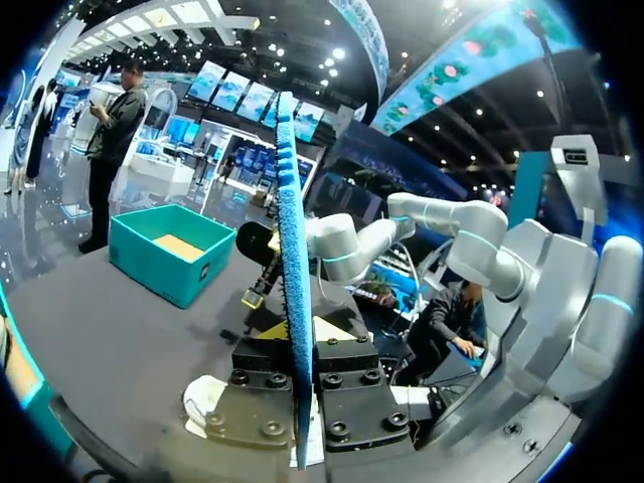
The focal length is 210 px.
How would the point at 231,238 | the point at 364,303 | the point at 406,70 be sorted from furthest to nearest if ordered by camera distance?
the point at 406,70 → the point at 364,303 → the point at 231,238

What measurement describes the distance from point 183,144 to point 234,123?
1743 mm

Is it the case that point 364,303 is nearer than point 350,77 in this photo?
Yes

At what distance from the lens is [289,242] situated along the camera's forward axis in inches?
2.46

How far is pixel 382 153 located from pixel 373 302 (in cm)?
195.1

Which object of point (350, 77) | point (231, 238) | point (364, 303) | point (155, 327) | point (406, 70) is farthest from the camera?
point (350, 77)

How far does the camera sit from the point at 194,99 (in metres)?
4.813

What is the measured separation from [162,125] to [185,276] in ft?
22.560

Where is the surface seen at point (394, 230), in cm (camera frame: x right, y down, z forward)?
(26.3, -3.3, 66.9)

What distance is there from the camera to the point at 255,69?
4957 millimetres

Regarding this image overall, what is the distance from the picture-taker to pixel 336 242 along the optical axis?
0.500 m

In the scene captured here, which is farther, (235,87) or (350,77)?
(235,87)

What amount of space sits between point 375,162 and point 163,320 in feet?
8.192

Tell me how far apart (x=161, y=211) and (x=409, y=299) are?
9.503 ft

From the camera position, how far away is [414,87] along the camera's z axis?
328.6 cm

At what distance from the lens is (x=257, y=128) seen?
5.646 m

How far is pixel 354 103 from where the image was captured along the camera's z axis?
17.691 feet

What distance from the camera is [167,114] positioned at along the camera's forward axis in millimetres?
4412

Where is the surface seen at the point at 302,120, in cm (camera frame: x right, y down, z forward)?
(-39.3, -372.6, 582.9)

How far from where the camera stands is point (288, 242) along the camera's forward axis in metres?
0.062

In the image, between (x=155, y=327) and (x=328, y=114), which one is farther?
(x=328, y=114)

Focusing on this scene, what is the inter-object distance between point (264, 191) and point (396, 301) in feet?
16.300

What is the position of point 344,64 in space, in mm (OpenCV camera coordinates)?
(739, -4407, 3947)
